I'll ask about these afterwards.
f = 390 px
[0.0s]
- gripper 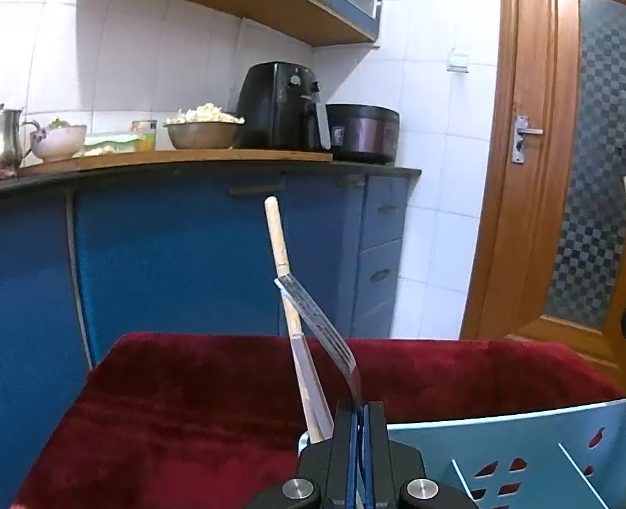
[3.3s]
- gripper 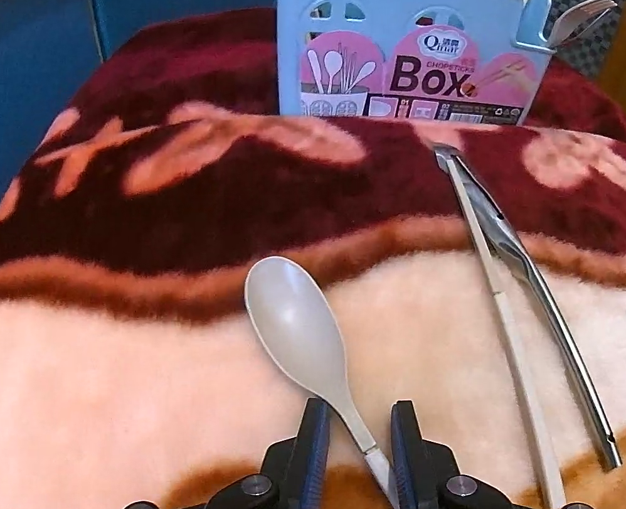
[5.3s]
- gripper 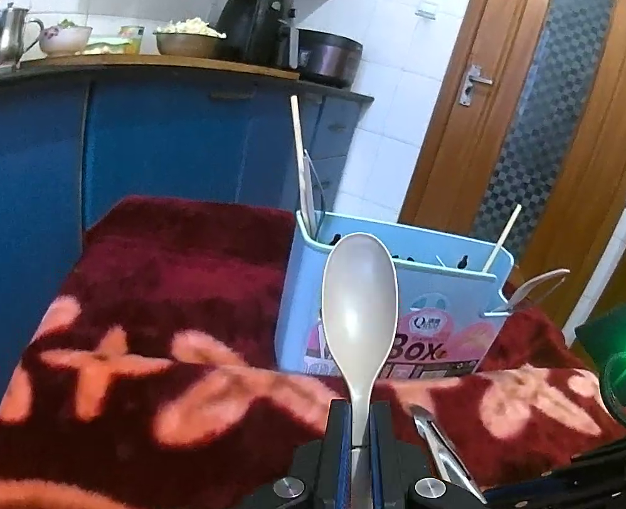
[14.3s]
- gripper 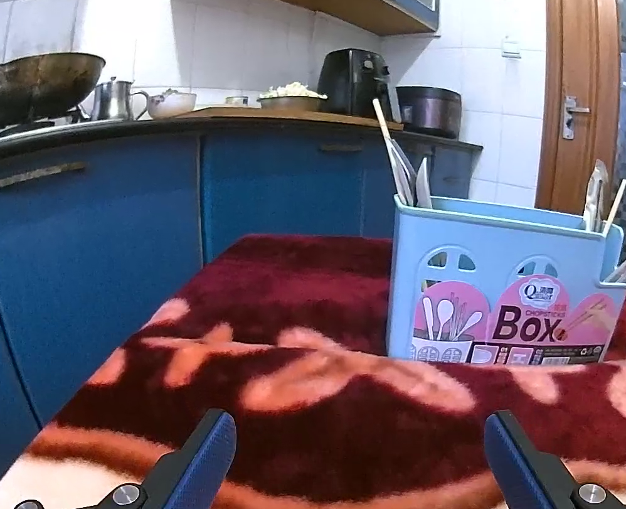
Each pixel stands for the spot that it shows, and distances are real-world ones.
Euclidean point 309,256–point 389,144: 23 cm
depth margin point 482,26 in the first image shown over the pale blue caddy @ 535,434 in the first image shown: 105 cm
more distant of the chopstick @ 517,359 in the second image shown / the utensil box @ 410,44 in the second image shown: the utensil box
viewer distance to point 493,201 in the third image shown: 145 cm
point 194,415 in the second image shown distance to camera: 12 cm
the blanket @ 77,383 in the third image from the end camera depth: 13 cm
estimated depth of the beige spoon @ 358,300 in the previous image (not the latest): 14 cm
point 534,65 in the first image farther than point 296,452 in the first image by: 86 cm
